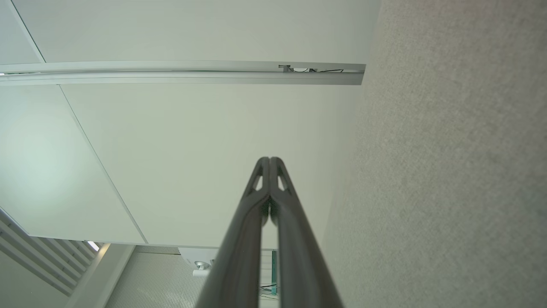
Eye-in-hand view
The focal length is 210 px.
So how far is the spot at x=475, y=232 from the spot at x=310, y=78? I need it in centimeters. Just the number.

58

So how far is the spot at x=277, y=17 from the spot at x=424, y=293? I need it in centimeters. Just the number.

61

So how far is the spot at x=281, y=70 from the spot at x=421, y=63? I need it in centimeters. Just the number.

48

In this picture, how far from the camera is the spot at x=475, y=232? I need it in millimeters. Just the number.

135

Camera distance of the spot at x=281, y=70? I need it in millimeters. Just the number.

632

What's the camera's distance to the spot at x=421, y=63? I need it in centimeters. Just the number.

19

